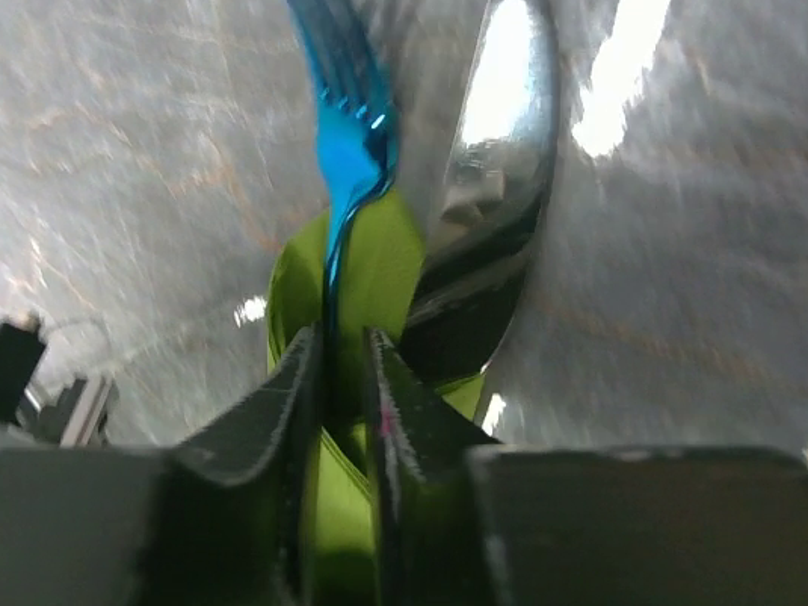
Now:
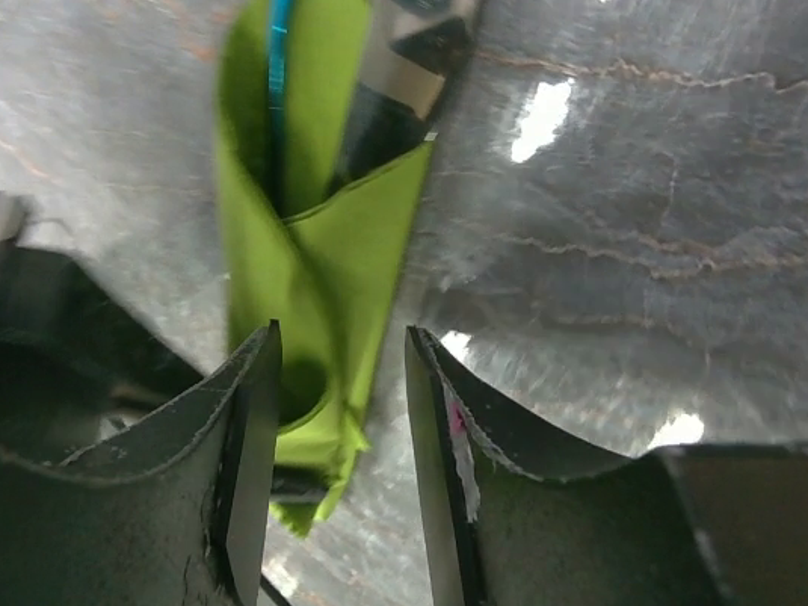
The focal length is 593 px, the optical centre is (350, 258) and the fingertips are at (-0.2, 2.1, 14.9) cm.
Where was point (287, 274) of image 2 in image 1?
[344, 477]
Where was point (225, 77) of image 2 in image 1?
[281, 296]
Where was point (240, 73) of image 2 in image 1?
[296, 292]
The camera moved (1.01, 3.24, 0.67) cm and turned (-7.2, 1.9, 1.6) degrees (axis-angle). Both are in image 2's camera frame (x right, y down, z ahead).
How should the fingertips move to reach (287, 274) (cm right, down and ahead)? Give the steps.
Same point in image 1: (344, 477)
Lens distortion: small
Without the rotation = (344, 477) rotated by (7.2, -1.9, -1.6) degrees = (330, 396)
Disparity in y = 396 - 274 = 122 px
Pixels from centre = 396 - 258 = 138 px
Depth = (focal length * move down - pixels from centre * move ahead) / disparity = (593 * 3.24 - 138 * 0.67) / 122 = (1921.32 - 92.46) / 122 = 1828.86 / 122 = 15.0 cm
Right of the camera = (x - centre x) * depth / focal length = (287 - 350) * 15.0 / 593 = -1.6 cm
Down from the camera = (y - centre y) * depth / focal length = (274 - 258) * 15.0 / 593 = 0.4 cm
From the fingertips = (right, down, depth) - fingertips = (-1.6, 0.4, 15.0) - (-0.2, 2.1, 14.9) = (-1.4, -1.7, 0.1) cm
Would closing now pinch that exact spot? maybe
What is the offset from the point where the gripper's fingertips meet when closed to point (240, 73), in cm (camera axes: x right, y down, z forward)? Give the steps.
Same point in image 1: (296, 292)
Lens distortion: small
Without the rotation = (296, 292) rotated by (7.2, -1.9, -1.6) degrees = (276, 219)
Disparity in y = 219 - 73 = 146 px
Pixels from centre = 219 - 258 = -39 px
Depth = (focal length * move down - pixels from centre * move ahead) / disparity = (593 * 3.24 - (-39) * 0.67) / 146 = (1921.32 - (-26.13)) / 146 = 1947.45 / 146 = 13.3 cm
Right of the camera = (x - centre x) * depth / focal length = (240 - 350) * 13.3 / 593 = -2.5 cm
Down from the camera = (y - centre y) * depth / focal length = (73 - 258) * 13.3 / 593 = -4.1 cm
From the fingertips = (right, down, depth) - fingertips = (-2.5, -4.1, 13.3) - (-0.2, 2.1, 14.9) = (-2.3, -6.2, -1.6) cm
Would closing now pinch that exact spot? no
